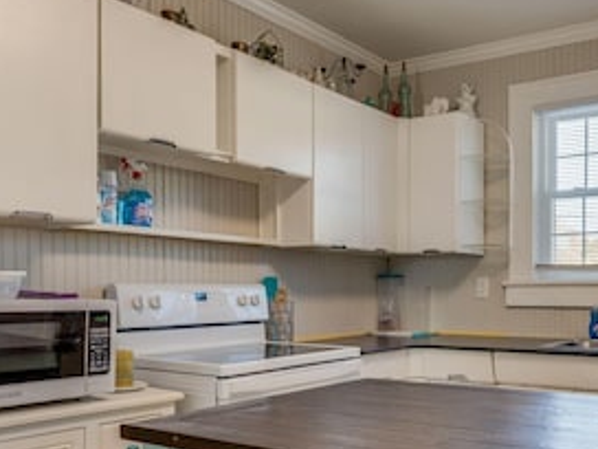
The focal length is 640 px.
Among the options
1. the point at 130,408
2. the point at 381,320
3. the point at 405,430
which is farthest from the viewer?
the point at 381,320

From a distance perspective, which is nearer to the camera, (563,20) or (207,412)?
(207,412)

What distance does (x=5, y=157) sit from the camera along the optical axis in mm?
2206

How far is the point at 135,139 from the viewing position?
8.37ft

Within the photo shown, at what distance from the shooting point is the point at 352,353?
2.82 m

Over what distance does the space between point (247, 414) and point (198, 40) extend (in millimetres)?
1821

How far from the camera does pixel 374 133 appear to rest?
12.0 ft

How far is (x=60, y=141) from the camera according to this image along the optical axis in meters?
2.33

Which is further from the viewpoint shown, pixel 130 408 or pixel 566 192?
pixel 566 192

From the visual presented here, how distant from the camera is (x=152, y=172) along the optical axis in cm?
292

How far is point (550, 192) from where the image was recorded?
351 cm

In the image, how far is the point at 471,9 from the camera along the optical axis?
3.33m

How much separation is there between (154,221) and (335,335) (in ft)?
4.38

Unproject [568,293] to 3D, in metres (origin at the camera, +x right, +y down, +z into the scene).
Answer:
(1.48, 0.37, 3.27)

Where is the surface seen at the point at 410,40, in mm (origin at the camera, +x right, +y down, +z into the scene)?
(668, -1061, 3803)

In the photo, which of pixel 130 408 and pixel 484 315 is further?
pixel 484 315

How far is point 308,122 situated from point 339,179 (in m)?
0.33

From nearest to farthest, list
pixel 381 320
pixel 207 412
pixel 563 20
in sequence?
pixel 207 412 < pixel 563 20 < pixel 381 320

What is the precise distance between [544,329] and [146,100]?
90.1 inches

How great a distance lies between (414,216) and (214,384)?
1785mm

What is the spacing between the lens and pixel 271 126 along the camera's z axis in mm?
3026

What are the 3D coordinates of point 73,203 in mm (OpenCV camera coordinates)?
(-701, -53, 2334)

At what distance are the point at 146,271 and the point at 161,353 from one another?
0.35 meters
